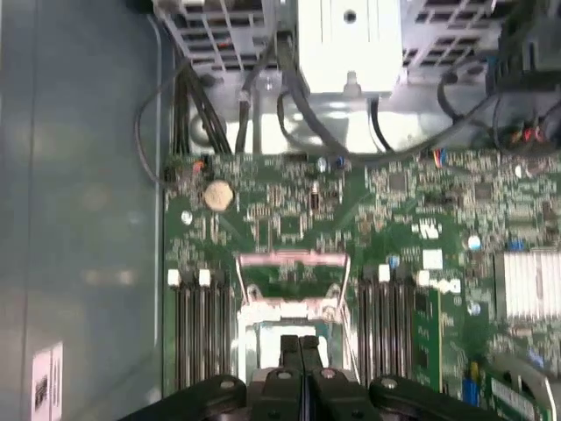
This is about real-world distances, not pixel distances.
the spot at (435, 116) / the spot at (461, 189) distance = 5.8 centimetres
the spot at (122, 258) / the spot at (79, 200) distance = 5.1 centimetres
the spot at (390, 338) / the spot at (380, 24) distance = 18.6 centimetres
